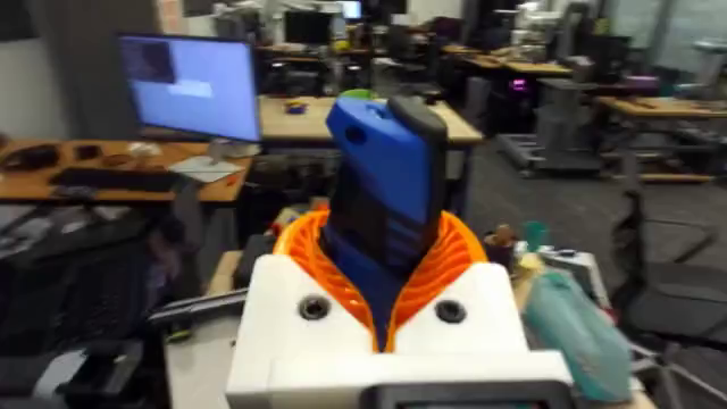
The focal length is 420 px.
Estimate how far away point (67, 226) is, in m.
2.602
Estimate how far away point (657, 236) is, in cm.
248.0
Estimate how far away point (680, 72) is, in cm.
434.3
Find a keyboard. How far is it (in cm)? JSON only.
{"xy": [111, 180], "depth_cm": 161.8}
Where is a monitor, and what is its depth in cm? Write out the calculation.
Pixel: (190, 77)
Edges: (188, 130), (192, 37)
Size in pixels = sqrt((192 - 188)^2 + (130 - 37)^2) = 93 px
Actual size: about 38.2 cm
Distance = focal length * actual size / size in pixels = 420 * 38.2 / 93 = 172.5 cm
